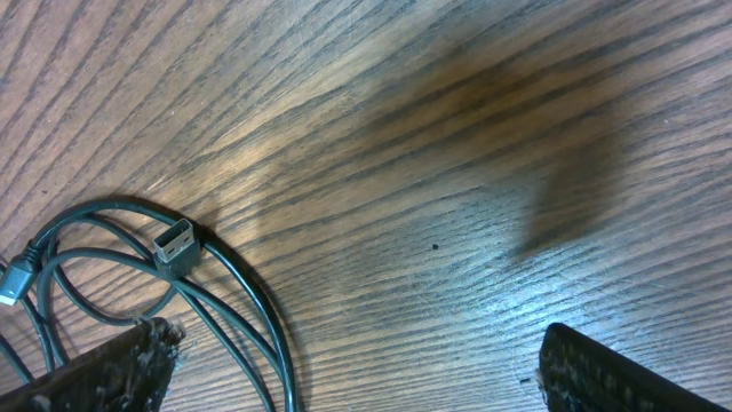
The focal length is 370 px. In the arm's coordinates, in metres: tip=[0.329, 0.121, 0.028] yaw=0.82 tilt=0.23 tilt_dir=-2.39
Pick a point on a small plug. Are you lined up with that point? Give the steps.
Small plug: pixel (176, 244)
Going straight down, the gripper lands at: (387, 263)
Gap right in the picture ≈ -0.079 m
Gap up in the picture ≈ 0.000 m
Picture right, in the arm's axes = (cos(yaw), sin(yaw)) = (cos(0.82), sin(0.82)) = (0.682, 0.731)
Picture up, in the arm's axes = (-sin(yaw), cos(yaw)) = (-0.731, 0.682)
Move = gap right × picture right + gap up × picture up = -0.079 × (0.682, 0.731) + 0.000 × (-0.731, 0.682) = (-0.054, -0.058) m
New position = tip + move = (0.329, 0.121) + (-0.054, -0.058) = (0.275, 0.063) m
Distance to move = √((-0.054)² + (-0.058)²) = 0.079 m
Lined up (within 0.02 m)? 0.079 ≥ 0.02, so no
